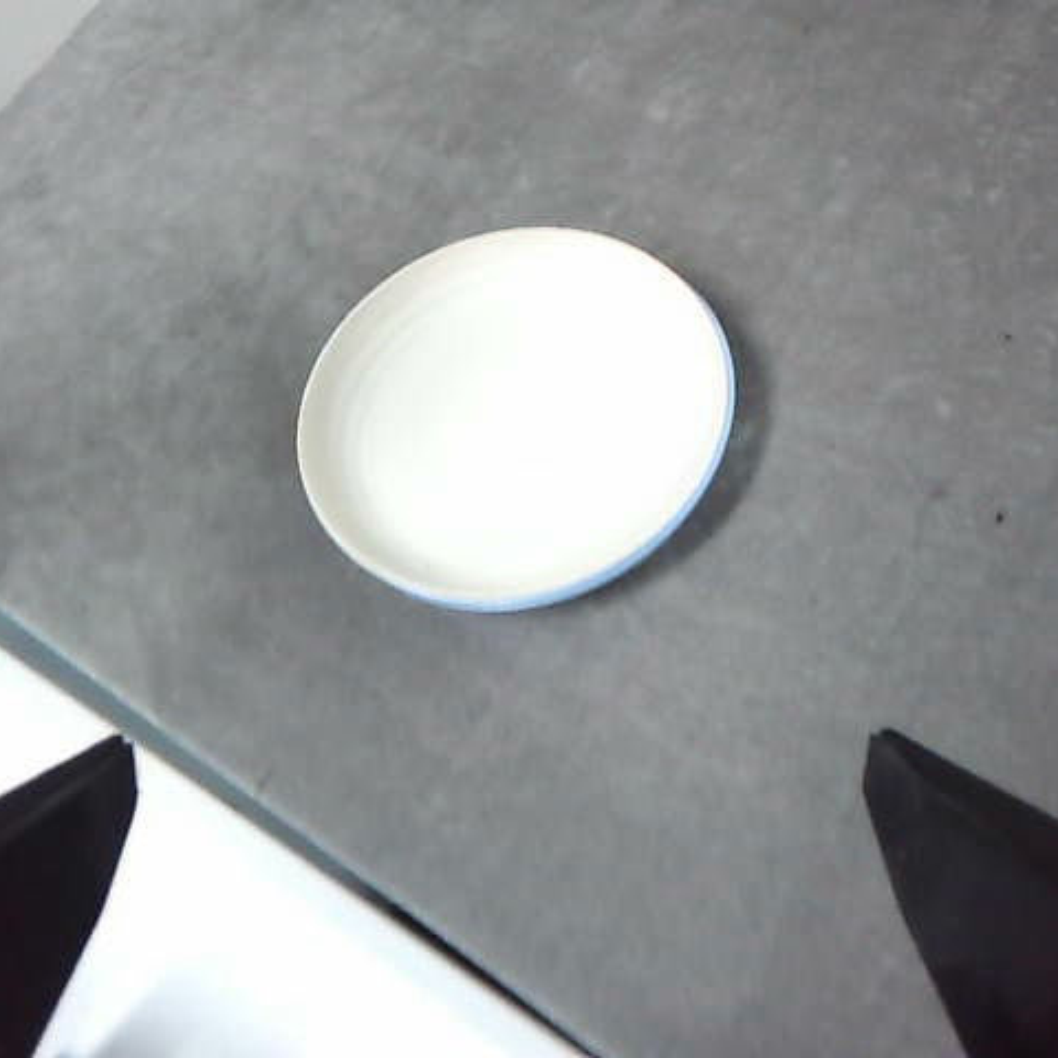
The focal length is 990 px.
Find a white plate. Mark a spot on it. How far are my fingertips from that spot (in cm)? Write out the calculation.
Where the fingertips would meet: pixel (508, 764), depth ≈ 12.3 cm
White plate: pixel (514, 419), depth ≈ 47.8 cm
Ahead = object depth - fingertip depth = 47.8 - 12.3 = 35.5 cm
Right of the fingertips ≈ 0.6 cm
Down from the fingertips ≈ -8.1 cm
Total distance = √(ahead² + right² + down²) = √(35.5² + 0.6² + (-8.1)²) = 36.4 cm
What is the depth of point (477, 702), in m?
0.431
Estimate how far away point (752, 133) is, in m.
0.529
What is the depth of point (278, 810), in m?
0.436
